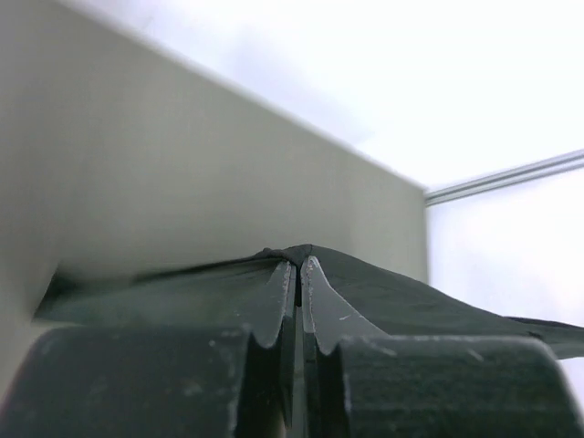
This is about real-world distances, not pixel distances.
how far between pixel (140, 46) and pixel (474, 288)
A rough figure will do.
Answer:
92 cm.
which one closer to camera, pixel (140, 46) or pixel (458, 203)?
Answer:
Pixel (140, 46).
How far is pixel (130, 64) from where the picture was taken? A rough figure will do.
Answer:
57 cm.
Compute the depth of pixel (78, 424) in camera coordinates. A rough figure will do.
Answer:
3 cm.
